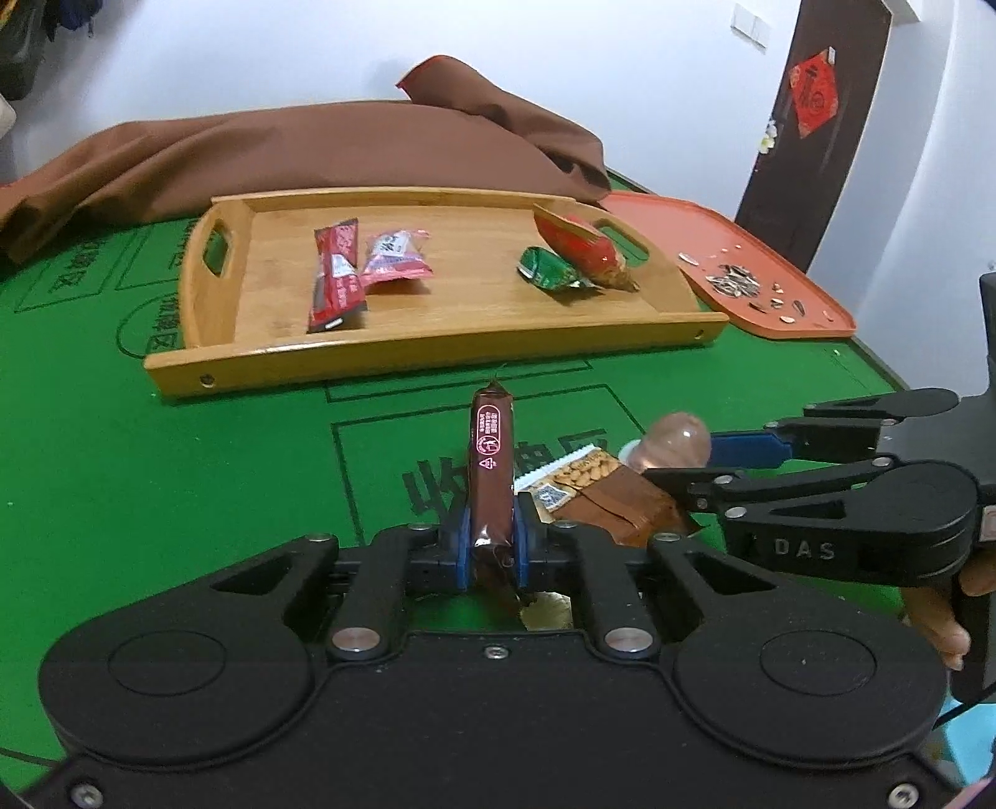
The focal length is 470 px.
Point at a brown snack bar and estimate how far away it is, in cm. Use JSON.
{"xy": [489, 459], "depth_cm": 15.1}
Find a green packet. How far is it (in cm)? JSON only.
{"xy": [541, 268], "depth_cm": 32.2}
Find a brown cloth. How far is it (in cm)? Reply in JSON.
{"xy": [465, 133], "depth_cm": 52.7}
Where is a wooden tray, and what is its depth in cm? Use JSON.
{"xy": [243, 318], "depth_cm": 24.2}
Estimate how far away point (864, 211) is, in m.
1.62
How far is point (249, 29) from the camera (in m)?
0.59
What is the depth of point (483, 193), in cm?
44.4
